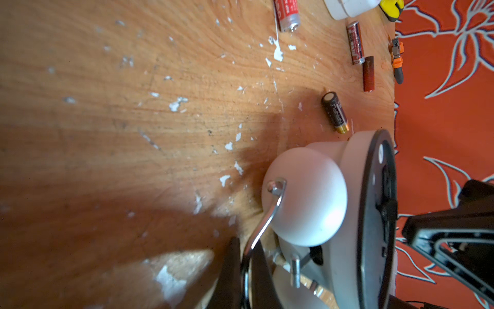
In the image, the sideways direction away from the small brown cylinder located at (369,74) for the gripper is left.
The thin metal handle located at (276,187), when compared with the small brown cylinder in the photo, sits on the left.
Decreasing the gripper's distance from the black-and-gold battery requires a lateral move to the right.
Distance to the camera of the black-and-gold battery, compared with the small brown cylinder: closer.
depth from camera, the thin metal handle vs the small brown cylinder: closer
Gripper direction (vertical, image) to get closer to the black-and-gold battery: up.
